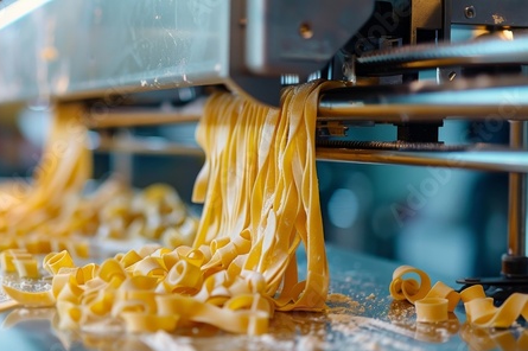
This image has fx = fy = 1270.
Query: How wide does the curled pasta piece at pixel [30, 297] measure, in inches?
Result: 0.3 inches
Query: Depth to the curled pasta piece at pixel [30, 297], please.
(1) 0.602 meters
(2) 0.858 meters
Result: 1
